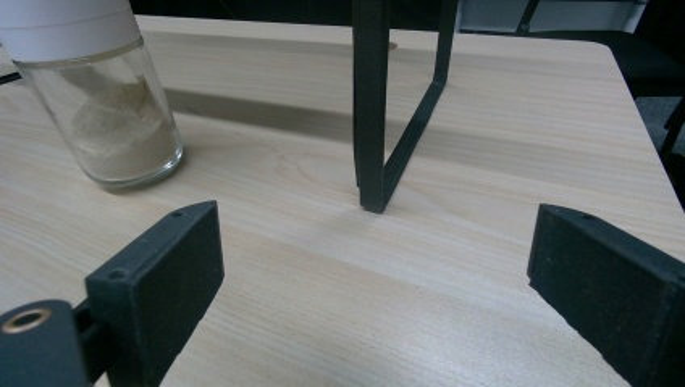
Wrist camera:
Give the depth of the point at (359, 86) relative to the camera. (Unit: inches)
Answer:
4 in
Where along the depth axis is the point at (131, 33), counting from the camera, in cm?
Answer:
13 cm
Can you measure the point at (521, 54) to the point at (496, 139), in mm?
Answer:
165 mm
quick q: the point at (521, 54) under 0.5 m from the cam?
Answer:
yes
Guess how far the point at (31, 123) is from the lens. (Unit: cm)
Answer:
23 cm
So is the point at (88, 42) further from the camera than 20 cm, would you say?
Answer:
no
